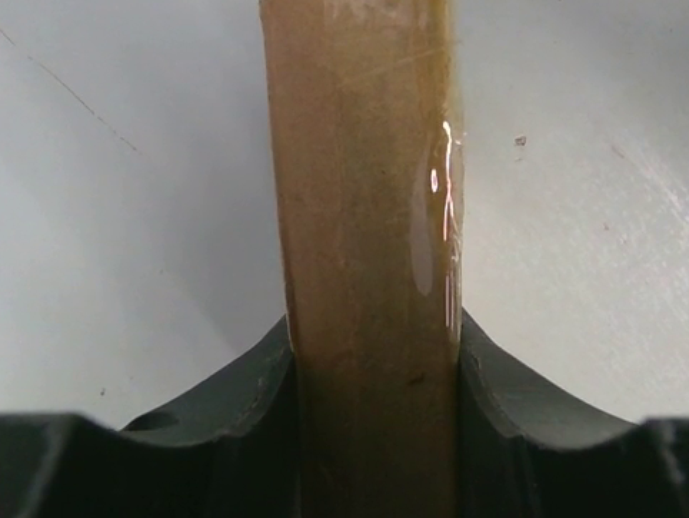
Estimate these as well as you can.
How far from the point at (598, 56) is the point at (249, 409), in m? 0.186
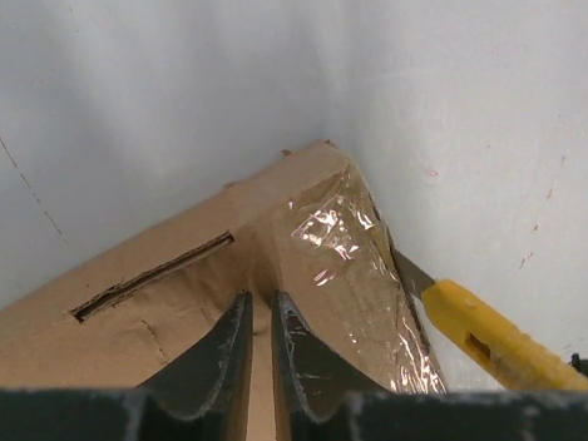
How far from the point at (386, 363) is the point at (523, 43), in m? 0.125
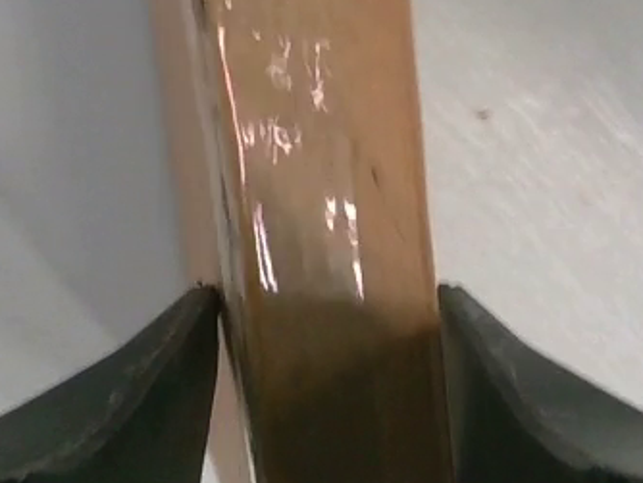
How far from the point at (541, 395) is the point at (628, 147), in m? 0.184
